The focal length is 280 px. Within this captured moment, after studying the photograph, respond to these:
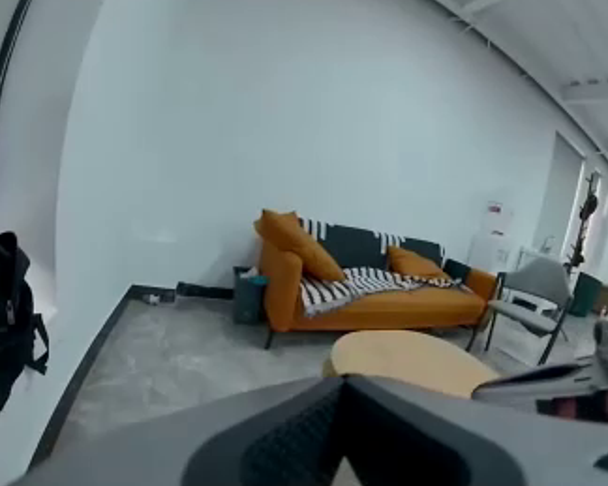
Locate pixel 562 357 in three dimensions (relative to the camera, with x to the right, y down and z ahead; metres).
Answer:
(2.158, 1.001, 1.741)

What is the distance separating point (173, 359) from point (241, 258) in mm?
846

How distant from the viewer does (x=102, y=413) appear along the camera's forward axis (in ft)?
2.664

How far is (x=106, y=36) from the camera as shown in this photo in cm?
65.4

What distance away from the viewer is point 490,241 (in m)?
2.326

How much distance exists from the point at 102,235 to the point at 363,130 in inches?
68.01

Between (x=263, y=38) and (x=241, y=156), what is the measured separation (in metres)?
0.792

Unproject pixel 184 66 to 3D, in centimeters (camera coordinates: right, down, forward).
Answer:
(-74.2, -105.5, 151.4)

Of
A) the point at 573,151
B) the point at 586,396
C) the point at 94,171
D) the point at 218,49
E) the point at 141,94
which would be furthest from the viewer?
the point at 573,151

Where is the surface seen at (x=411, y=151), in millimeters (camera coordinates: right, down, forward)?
(853, -743, 2101)

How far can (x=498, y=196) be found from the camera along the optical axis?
8.213ft

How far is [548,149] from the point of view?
2640 millimetres

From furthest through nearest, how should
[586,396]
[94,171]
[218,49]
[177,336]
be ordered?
1. [218,49]
2. [177,336]
3. [94,171]
4. [586,396]

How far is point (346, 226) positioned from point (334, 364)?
1.474 metres

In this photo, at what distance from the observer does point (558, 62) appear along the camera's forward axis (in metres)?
2.016

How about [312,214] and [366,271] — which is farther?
[312,214]

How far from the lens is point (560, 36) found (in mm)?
1657

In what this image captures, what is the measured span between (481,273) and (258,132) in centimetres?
194.6

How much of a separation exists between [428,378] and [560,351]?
2.323 metres

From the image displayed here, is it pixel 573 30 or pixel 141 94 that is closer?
pixel 141 94

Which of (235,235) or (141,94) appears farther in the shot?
(235,235)

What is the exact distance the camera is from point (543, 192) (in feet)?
9.046

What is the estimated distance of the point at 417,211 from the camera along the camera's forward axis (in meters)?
2.244
